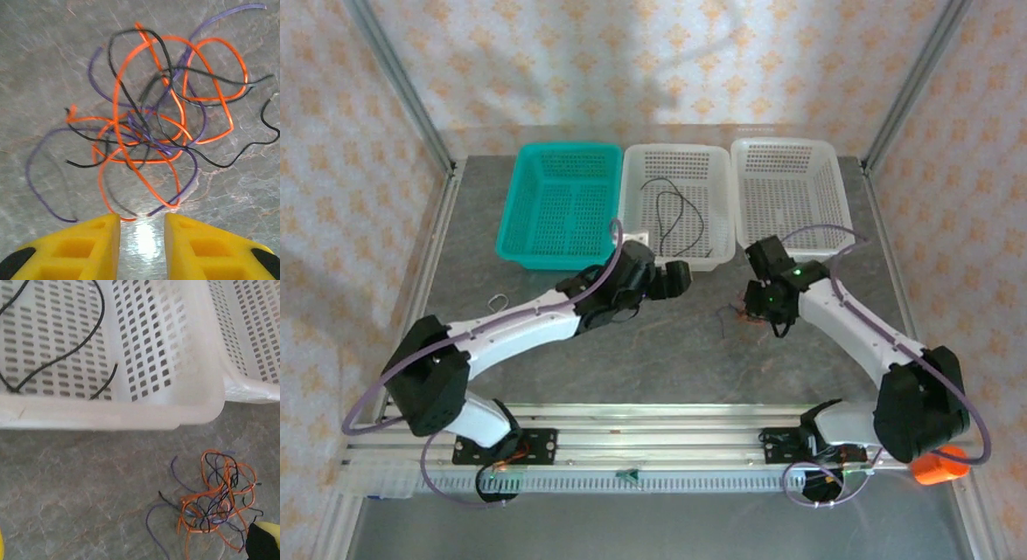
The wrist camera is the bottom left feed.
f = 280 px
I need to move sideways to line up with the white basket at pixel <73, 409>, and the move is 3 cm left.
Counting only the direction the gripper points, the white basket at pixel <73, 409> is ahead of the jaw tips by 7 cm.
